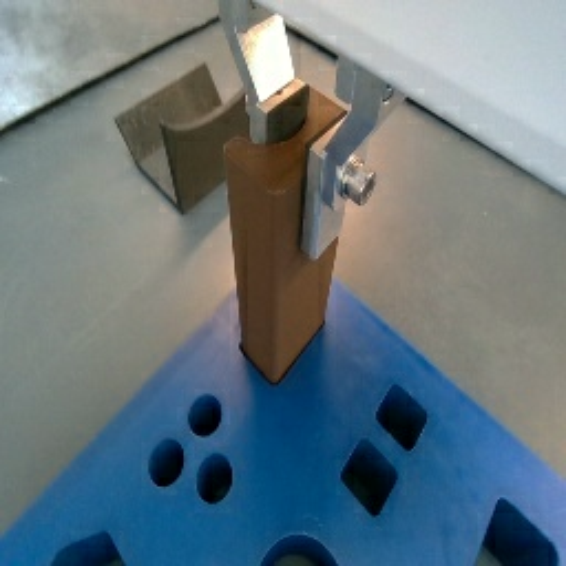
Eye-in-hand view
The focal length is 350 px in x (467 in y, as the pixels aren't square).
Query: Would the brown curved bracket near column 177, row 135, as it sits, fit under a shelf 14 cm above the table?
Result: Yes
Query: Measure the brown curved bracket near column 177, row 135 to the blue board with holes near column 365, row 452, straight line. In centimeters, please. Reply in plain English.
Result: As the crow flies, the brown curved bracket near column 177, row 135 to the blue board with holes near column 365, row 452 is 23.3 cm.
